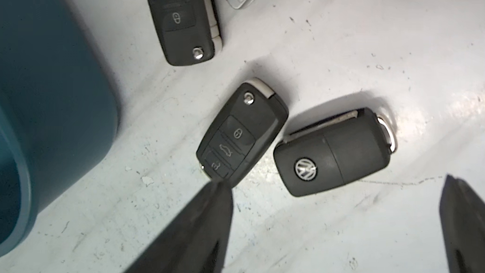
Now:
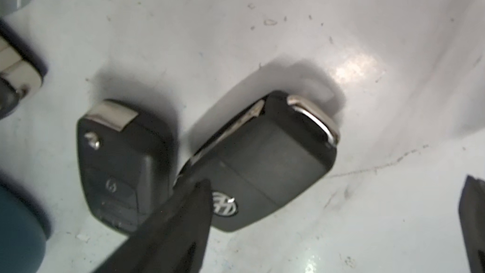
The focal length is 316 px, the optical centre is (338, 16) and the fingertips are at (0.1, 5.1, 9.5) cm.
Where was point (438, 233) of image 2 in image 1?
[426, 252]
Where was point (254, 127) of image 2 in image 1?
[353, 122]
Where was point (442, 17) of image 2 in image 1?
[475, 96]
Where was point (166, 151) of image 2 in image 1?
[282, 123]
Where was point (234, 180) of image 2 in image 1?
[325, 154]
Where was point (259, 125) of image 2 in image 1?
[358, 122]
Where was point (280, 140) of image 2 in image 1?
[367, 135]
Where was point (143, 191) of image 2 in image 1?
[260, 143]
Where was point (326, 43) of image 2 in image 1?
[405, 89]
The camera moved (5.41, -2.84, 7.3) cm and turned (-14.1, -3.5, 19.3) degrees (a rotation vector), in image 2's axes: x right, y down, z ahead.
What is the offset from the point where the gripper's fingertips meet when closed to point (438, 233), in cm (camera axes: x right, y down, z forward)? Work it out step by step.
Same point in image 1: (426, 252)
Lens distortion: small
Without the rotation = (426, 252) rotated by (14.1, 3.5, -19.3) degrees = (489, 114)
Shift in y = 114 - 233 = -119 px
Pixels from centre = 114 - 16 = 98 px
Depth = (focal length * move down - pixels from centre * move ahead) / shift = (316 * (-2.84) - 98 * 7.3) / (-119) = (-897.44 - 715.4) / (-119) = -1612.84 / (-119) = 13.6 cm
Right of the camera ~ 4.3 cm
Down from the camera ~ 8.8 cm
From the fingertips = (right, down, depth) - fingertips = (4.3, 8.8, 13.6) - (0.1, 5.1, 9.5) = (4.2, 3.7, 4.1) cm
If I closed now, would that point be between the fingertips? no
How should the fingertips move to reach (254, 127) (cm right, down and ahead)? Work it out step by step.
Same point in image 1: (353, 122)
Lens distortion: small
Without the rotation = (353, 122) rotated by (14.1, 3.5, -19.3) degrees = (391, 29)
Shift in x = 391 - 254 = 137 px
Pixels from centre = 391 - 338 = 53 px
Depth = (focal length * move right - pixels from centre * move ahead) / shift = (316 * 5.41 - 53 * 7.3) / 137 = (1709.56 - 386.9) / 137 = 1322.66 / 137 = 9.7 cm
Right of the camera ~ -2.6 cm
Down from the camera ~ 3.2 cm
From the fingertips = (right, down, depth) - fingertips = (-2.6, 3.2, 9.7) - (0.1, 5.1, 9.5) = (-2.7, -1.9, 0.2) cm
If I closed now, would that point be between the fingertips? maybe
